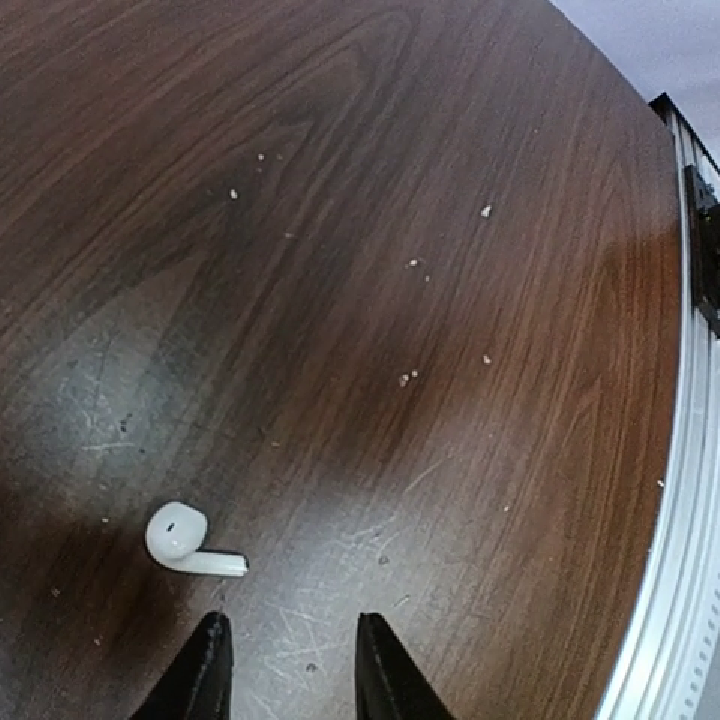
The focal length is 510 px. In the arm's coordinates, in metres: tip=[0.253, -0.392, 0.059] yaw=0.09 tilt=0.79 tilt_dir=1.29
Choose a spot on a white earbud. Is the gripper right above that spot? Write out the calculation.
White earbud: pixel (177, 528)
Where the gripper would land: (234, 602)
Error right in the picture ~ -0.018 m
Error up in the picture ~ 0.022 m
Picture right, in the arm's axes = (cos(yaw), sin(yaw)) = (cos(0.09), sin(0.09)) = (0.996, 0.090)
Picture up, in the arm's axes = (-sin(yaw), cos(yaw)) = (-0.090, 0.996)
Move = error right * picture right + error up * picture up = -0.018 * (0.996, 0.090) + 0.022 * (-0.090, 0.996) = (-0.020, 0.020) m
Goal = tip + move = (0.253, -0.392) + (-0.020, 0.020) = (0.233, -0.372) m
Length of the move = sqrt((-0.020)**2 + 0.020**2) = 0.028 m
Lined up (within 0.02 m)? 0.028 >= 0.02, so no
